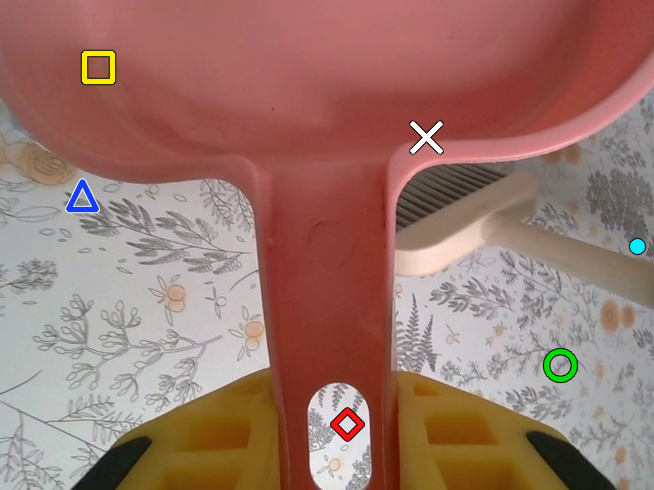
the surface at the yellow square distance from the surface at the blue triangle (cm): 16.3
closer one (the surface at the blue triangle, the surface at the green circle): surface at the blue triangle
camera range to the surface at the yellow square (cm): 9.9
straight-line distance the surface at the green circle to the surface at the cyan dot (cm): 21.9
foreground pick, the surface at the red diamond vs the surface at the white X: surface at the white X
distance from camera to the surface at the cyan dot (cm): 51.5
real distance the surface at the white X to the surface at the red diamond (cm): 26.3
